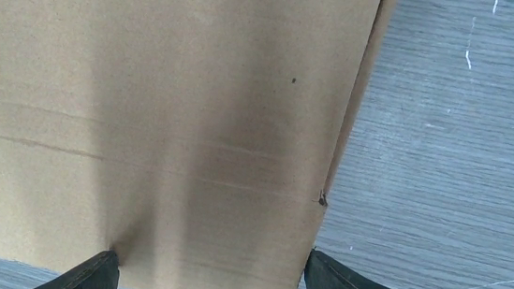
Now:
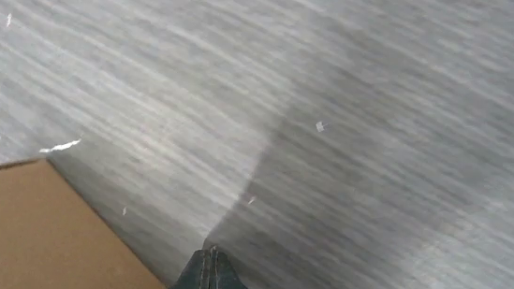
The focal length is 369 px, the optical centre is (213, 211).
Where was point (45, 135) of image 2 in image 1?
out of view
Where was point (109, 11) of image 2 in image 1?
out of view
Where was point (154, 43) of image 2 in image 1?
out of view
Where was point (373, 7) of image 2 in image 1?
out of view
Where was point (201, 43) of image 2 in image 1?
out of view
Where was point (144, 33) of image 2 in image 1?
out of view
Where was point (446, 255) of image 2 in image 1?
out of view
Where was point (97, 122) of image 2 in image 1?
out of view
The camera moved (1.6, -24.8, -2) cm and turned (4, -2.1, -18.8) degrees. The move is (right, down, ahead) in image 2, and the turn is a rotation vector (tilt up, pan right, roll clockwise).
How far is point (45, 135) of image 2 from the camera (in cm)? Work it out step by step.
Same point in image 1: out of view, so can't triangulate
Depth ~ 16.5 cm
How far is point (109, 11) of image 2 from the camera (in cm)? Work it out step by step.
Same point in image 1: out of view, so can't triangulate
Depth ~ 13.8 cm
